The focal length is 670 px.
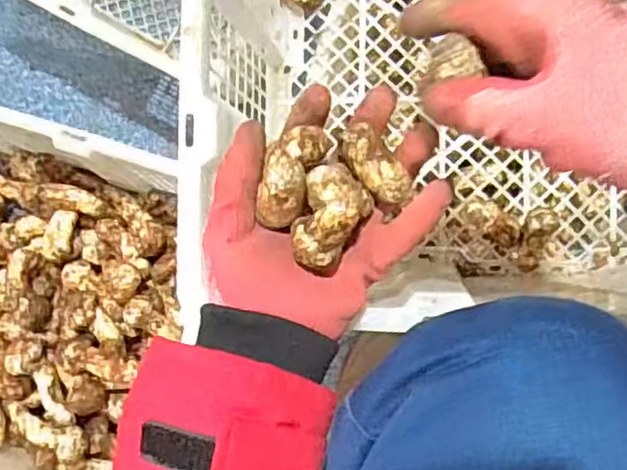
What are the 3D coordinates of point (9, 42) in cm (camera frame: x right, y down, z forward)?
(-35.5, -22.5, 77.9)

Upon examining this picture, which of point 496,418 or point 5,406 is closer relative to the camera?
point 496,418

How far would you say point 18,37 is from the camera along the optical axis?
779 mm

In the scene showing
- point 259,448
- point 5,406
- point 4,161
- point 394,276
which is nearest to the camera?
point 259,448

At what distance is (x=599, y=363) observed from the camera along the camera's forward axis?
0.256 meters

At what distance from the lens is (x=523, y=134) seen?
0.271m

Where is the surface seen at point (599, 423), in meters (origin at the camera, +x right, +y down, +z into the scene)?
(0.104, 0.069, 0.243)

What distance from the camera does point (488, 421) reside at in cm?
25.3

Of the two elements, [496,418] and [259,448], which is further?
[259,448]

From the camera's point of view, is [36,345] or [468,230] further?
[36,345]

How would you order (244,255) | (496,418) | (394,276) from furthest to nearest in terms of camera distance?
(394,276) > (244,255) > (496,418)

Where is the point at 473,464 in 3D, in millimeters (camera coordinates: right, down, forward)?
(60, 86, 249)

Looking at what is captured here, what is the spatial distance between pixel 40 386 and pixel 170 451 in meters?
0.393

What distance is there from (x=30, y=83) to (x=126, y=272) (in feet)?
0.950

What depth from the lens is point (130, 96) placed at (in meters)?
0.759

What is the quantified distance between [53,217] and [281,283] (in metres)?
0.417

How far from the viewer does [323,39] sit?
0.564 m

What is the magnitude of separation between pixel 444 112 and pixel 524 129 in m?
0.040

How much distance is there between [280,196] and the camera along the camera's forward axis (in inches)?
13.38

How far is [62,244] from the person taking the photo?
2.248 ft

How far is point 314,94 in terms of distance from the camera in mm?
357

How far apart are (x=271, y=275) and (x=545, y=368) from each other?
154 mm

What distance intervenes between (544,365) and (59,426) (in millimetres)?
527
